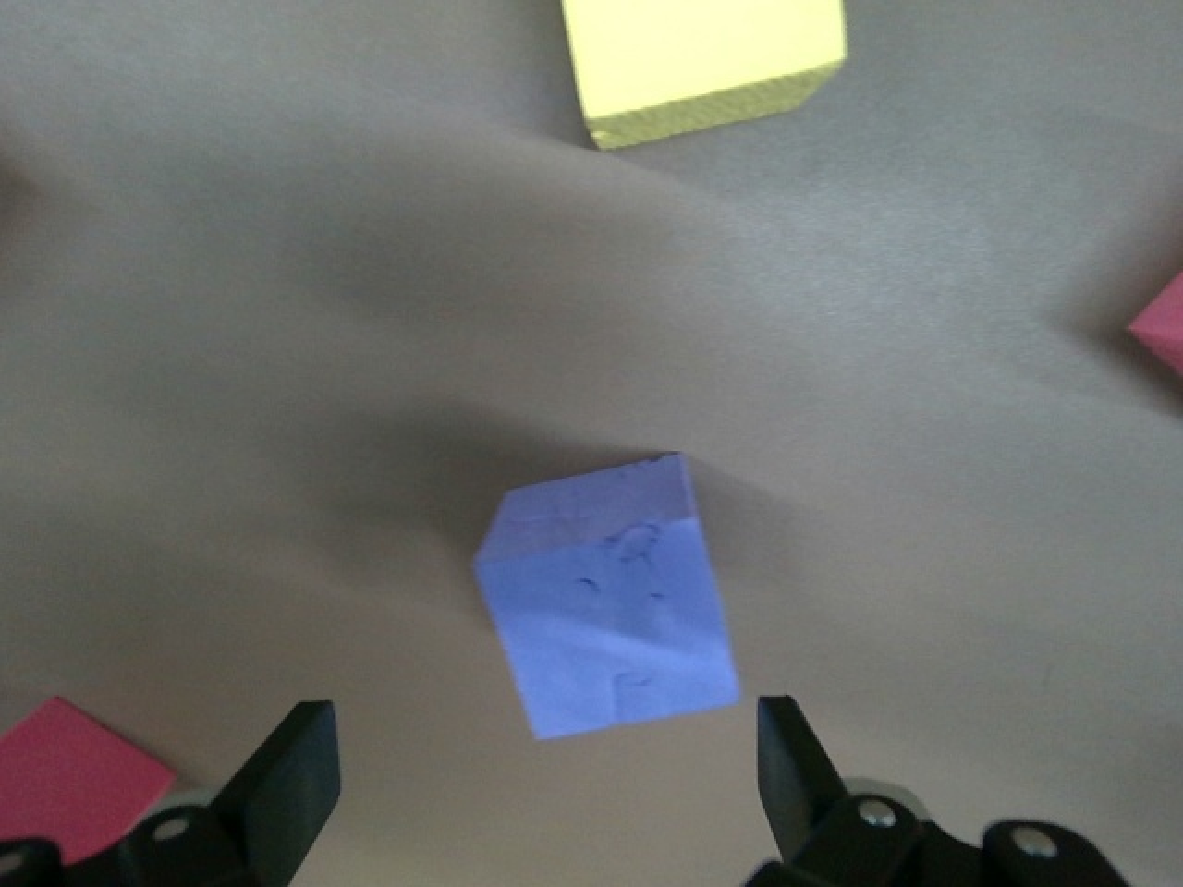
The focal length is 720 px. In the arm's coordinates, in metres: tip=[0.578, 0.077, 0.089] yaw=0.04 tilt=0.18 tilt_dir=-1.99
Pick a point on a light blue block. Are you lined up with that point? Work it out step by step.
Light blue block: pixel (594, 568)
Where the gripper would land: (565, 627)
Gap right in the picture ≈ 0.008 m
Gap up in the picture ≈ 0.019 m
Picture right, in the arm's axes = (cos(yaw), sin(yaw)) = (cos(0.04), sin(0.04)) = (0.999, 0.040)
Picture up, in the arm's axes = (-sin(yaw), cos(yaw)) = (-0.040, 0.999)
Move = gap right × picture right + gap up × picture up = 0.008 × (0.999, 0.040) + 0.019 × (-0.040, 0.999) = (0.007, 0.019) m
Goal = tip + move = (0.578, 0.077) + (0.007, 0.019) = (0.585, 0.096) m
Length of the move = √(0.007² + 0.019²) = 0.02025 m
Lined up (within 0.02 m)? 0.02025 ≥ 0.02, so no
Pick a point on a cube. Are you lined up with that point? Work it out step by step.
Cube: pixel (662, 65)
Where the gripper would land: (565, 627)
Gap right in the picture ≈ 0.025 m
Gap up in the picture ≈ 0.140 m
Picture right, in the arm's axes = (cos(yaw), sin(yaw)) = (cos(0.04), sin(0.04)) = (0.999, 0.040)
Picture up, in the arm's axes = (-sin(yaw), cos(yaw)) = (-0.040, 0.999)
Move = gap right × picture right + gap up × picture up = 0.025 × (0.999, 0.040) + 0.140 × (-0.040, 0.999) = (0.019, 0.141) m
Goal = tip + move = (0.578, 0.077) + (0.019, 0.141) = (0.597, 0.218) m
Length of the move = √(0.019² + 0.141²) = 0.142 m
Lined up (within 0.02 m)? 0.142 ≥ 0.02, so no
